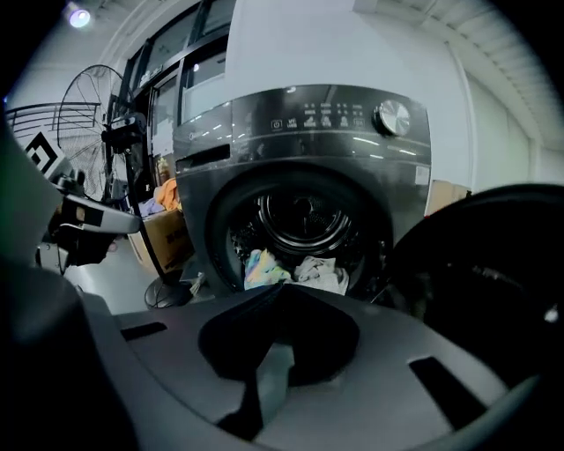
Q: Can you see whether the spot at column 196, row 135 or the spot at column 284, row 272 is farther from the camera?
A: the spot at column 284, row 272
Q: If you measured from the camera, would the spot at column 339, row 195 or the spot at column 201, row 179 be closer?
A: the spot at column 339, row 195
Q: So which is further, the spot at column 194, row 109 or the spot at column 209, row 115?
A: the spot at column 194, row 109
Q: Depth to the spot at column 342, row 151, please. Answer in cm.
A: 19.0 centimetres
